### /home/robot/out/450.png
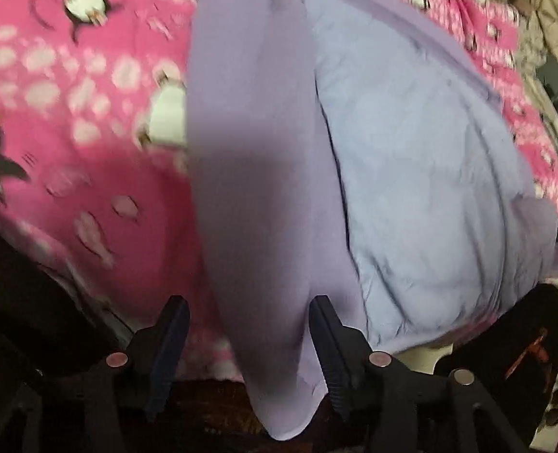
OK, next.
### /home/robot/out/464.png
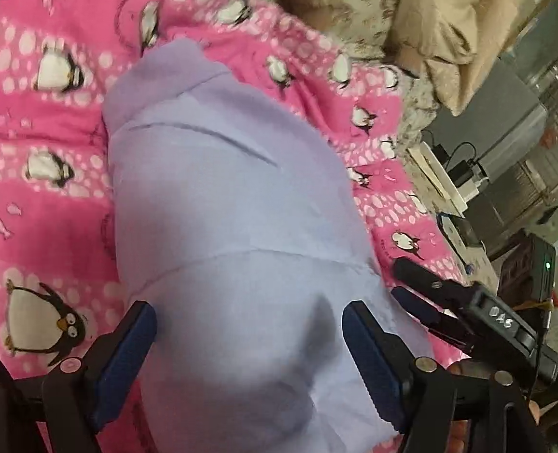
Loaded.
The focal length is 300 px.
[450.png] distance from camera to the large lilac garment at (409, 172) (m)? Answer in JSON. {"answer_m": 0.173}
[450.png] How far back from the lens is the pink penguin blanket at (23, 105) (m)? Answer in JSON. {"answer_m": 0.089}
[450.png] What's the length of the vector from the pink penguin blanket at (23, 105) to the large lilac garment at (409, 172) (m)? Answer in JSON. {"answer_m": 0.216}
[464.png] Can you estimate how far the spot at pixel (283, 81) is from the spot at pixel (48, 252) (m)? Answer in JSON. {"answer_m": 0.331}
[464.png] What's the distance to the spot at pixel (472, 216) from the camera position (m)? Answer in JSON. {"answer_m": 1.987}
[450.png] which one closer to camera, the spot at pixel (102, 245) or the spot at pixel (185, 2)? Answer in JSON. {"answer": "spot at pixel (102, 245)"}
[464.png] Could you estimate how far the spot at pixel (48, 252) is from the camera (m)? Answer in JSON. {"answer_m": 0.153}
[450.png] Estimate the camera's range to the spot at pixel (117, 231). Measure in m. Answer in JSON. {"answer_m": 0.106}
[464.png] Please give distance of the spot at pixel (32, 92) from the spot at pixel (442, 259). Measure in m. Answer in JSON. {"answer_m": 0.571}
